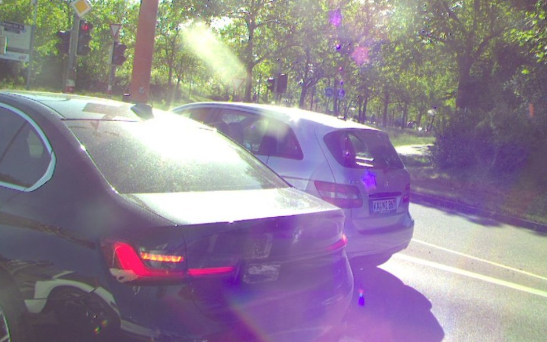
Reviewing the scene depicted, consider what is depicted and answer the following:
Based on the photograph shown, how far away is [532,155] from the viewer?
1470 centimetres

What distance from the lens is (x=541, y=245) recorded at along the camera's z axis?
9341mm

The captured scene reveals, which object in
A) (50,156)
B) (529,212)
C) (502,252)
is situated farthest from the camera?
(529,212)

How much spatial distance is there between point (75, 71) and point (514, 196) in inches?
3042

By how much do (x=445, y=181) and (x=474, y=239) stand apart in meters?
6.57

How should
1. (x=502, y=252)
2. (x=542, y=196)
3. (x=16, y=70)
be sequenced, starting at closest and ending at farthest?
(x=502, y=252), (x=542, y=196), (x=16, y=70)

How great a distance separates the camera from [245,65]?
1407 inches

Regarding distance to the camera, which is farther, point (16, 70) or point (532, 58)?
point (16, 70)

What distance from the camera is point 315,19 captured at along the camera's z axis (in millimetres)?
34549

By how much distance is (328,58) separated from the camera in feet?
113

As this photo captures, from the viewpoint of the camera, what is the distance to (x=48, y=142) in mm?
2894

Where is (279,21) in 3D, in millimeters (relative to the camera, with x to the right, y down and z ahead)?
(407, -8594, 33936)

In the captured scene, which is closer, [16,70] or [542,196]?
[542,196]

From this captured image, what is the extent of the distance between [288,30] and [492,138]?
19.3 metres

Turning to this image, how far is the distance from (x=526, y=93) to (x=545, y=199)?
492cm

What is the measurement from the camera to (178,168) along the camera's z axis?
3.00 m

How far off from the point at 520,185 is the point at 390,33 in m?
17.6

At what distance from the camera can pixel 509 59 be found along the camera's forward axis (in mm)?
14691

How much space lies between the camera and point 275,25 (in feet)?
126

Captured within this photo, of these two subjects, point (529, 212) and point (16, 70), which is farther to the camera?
point (16, 70)

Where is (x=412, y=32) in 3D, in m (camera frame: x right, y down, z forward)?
(7.14, -6.85, 28.34)

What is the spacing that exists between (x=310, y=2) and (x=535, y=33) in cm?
2045

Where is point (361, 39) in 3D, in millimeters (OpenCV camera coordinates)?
(5035, -7170, 31571)
